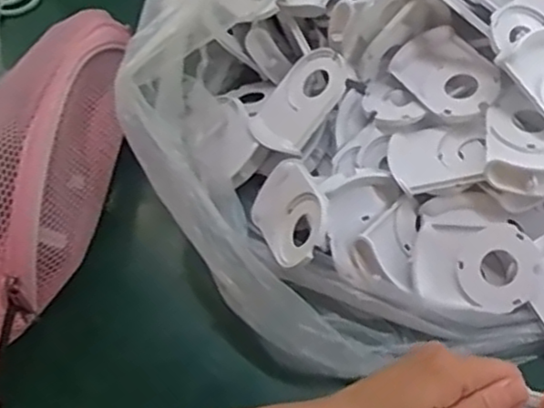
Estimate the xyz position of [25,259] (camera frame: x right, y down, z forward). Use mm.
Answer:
(-159, 36, 451)

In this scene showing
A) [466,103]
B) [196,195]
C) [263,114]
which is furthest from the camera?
[263,114]

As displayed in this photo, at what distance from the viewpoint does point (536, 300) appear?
416 millimetres

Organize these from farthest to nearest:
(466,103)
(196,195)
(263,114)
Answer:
(263,114)
(466,103)
(196,195)

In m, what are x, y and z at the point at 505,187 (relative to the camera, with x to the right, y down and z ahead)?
(0.150, -0.011, 0.421)

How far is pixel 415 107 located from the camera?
0.479 metres

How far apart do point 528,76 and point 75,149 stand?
12.51 inches

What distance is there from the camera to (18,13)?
682mm

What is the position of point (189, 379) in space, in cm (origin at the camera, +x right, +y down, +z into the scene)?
(-5.3, 11.4, 44.1)

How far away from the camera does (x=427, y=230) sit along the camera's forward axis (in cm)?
44.7

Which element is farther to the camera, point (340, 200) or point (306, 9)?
point (306, 9)

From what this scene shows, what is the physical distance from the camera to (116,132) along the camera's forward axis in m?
0.547

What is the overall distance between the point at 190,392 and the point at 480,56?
31.0 centimetres

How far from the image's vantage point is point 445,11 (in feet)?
1.606

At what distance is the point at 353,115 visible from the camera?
50.8 cm

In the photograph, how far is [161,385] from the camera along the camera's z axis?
0.443 metres

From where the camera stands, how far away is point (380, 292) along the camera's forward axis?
1.458ft

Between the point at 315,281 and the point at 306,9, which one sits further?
the point at 306,9

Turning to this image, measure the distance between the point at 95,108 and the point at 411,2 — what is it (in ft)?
0.817

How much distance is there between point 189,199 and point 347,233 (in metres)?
0.111

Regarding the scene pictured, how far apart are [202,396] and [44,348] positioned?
0.429 feet

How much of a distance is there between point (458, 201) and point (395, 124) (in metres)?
0.076
